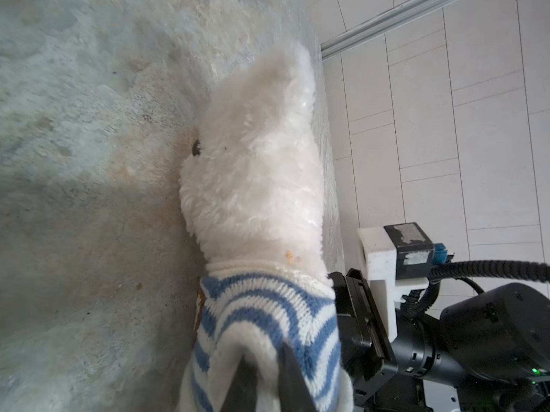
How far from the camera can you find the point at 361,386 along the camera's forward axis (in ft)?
0.616

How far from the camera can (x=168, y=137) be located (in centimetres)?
17.7

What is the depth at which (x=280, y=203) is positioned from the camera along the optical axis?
0.412 ft

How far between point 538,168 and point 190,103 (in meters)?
0.761

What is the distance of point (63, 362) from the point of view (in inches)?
4.07

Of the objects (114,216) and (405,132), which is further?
(405,132)

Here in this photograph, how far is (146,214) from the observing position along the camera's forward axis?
0.152 metres

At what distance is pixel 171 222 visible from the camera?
169 millimetres

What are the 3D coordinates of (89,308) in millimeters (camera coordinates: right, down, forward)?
(-99, 51, 116)

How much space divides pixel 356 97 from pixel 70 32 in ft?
2.384

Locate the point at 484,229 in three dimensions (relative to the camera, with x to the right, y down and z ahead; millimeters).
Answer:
(526, 56, 594)

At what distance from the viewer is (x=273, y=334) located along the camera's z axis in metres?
0.080

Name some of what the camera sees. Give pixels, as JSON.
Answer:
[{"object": "sweater", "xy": [262, 303]}]

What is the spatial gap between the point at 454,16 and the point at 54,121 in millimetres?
857

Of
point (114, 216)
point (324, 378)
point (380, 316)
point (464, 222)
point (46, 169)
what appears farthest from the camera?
point (464, 222)

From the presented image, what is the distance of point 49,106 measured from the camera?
0.115m

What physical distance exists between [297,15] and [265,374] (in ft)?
2.078

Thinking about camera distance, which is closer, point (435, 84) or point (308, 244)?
point (308, 244)
